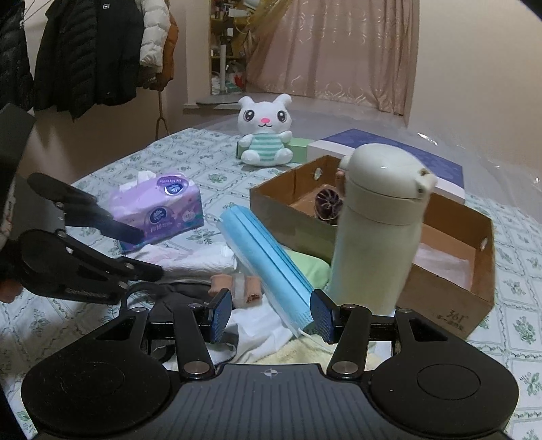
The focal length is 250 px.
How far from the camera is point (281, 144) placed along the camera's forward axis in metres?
0.554

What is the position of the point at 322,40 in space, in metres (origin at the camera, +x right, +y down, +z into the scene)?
(0.424, -1.559, 1.573)

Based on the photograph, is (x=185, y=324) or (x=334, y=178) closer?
(x=185, y=324)

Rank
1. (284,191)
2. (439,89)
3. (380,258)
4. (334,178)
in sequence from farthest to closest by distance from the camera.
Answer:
(439,89)
(334,178)
(284,191)
(380,258)

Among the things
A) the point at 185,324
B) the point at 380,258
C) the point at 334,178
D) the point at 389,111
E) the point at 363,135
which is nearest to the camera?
the point at 185,324

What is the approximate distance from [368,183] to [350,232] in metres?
0.041

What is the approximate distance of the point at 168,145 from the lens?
688mm

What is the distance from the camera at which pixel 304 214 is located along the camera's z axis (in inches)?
11.72

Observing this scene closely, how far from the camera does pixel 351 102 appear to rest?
178.9 centimetres

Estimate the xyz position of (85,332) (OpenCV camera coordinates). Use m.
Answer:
(-0.210, 0.112, 0.215)

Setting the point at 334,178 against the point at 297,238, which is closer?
the point at 297,238

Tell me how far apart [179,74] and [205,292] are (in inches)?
70.06

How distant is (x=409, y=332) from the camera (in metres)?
0.069

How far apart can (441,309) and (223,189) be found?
0.414 meters

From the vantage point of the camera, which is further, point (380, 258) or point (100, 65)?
point (100, 65)

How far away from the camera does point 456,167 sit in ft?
1.696

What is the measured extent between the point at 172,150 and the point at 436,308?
2.333 ft

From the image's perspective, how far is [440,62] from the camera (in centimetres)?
80.9

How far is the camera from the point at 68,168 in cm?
107.2

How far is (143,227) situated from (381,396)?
0.347 metres

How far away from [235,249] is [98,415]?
0.250m

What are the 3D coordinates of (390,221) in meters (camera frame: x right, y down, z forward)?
(0.076, -0.008, 0.148)

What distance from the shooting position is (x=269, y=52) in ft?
5.928
